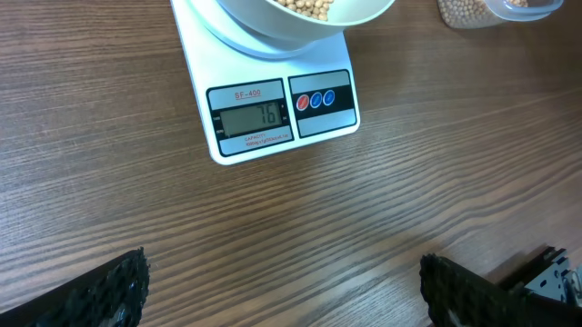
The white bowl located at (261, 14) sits 18.4 centimetres from the camera.
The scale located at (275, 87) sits 25.3 centimetres from the camera.
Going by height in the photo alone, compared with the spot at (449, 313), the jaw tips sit higher.
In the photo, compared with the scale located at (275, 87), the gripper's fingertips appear lower.
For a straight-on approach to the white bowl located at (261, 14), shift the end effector 1.9 centimetres left and 7.6 centimetres up.
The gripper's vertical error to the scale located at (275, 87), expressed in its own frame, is 2.0 centimetres up.
